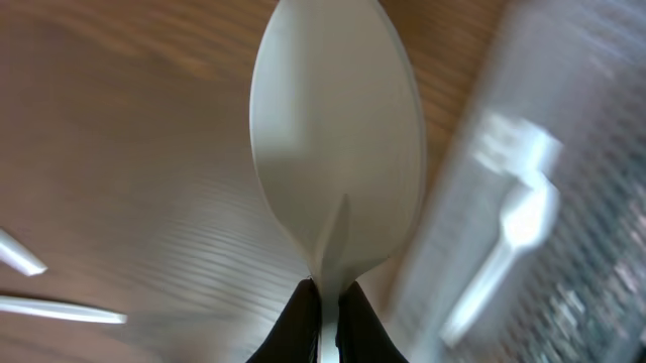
[INFO] the white fork handle located at (478, 292) z distance from camera (m): 0.30
[INFO] physical length of the white fork handle located at (478, 292) (m): 0.11
